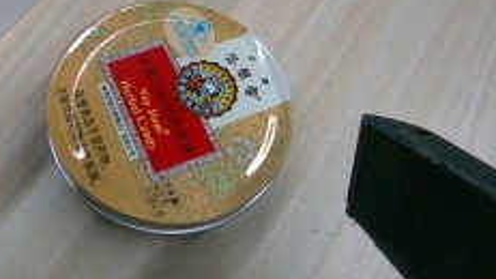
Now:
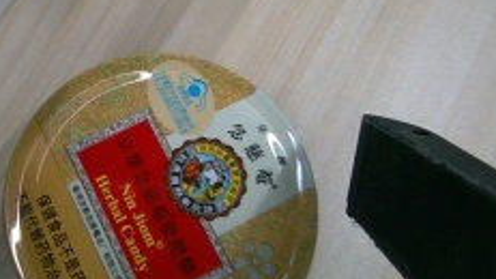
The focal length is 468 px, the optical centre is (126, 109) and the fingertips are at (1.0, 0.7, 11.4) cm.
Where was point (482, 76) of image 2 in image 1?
[436, 56]
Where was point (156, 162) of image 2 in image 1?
[168, 74]
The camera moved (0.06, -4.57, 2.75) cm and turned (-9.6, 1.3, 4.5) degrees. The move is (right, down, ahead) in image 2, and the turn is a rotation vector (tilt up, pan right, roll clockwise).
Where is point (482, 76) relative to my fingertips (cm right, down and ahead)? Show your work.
Match in image 1: (436, 56)
Lens distortion: small
Corrected for the turn = (436, 56) rotated by (9.6, -1.3, -4.5) degrees = (424, -49)
Disparity in y = -49 - 76 = -125 px
Pixels from centre = -49 - 109 = -158 px
Depth = (focal length * move down - pixels from centre * move ahead) / disparity = (468 * (-4.57) - (-158) * 2.75) / (-125) = (-2138.76 - (-434.5)) / (-125) = -1704.26 / (-125) = 13.6 cm
Right of the camera = (x - centre x) * depth / focal length = (482 - 126) * 13.6 / 468 = 10.3 cm
Down from the camera = (y - centre y) * depth / focal length = (76 - 109) * 13.6 / 468 = -1.0 cm
Offset = (right, down, depth) - fingertips = (10.3, -1.0, 13.6) - (1.0, 0.7, 11.4) = (9.3, -1.7, 2.2) cm
Would closing now pinch that exact spot? no
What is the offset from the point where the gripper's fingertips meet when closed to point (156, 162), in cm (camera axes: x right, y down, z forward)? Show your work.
Match in image 1: (168, 74)
Lens distortion: small
Corrected for the turn = (168, 74) rotated by (9.6, -1.3, -4.5) degrees = (152, -9)
Disparity in y = -9 - 162 = -171 px
Pixels from centre = -9 - 109 = -118 px
Depth = (focal length * move down - pixels from centre * move ahead) / disparity = (468 * (-4.57) - (-118) * 2.75) / (-171) = (-2138.76 - (-324.5)) / (-171) = -1814.26 / (-171) = 10.6 cm
Right of the camera = (x - centre x) * depth / focal length = (156 - 126) * 10.6 / 468 = 0.7 cm
Down from the camera = (y - centre y) * depth / focal length = (162 - 109) * 10.6 / 468 = 1.2 cm
Offset = (right, down, depth) - fingertips = (0.7, 1.2, 10.6) - (1.0, 0.7, 11.4) = (-0.3, 0.5, -0.8) cm
Would closing now pinch that exact spot? yes
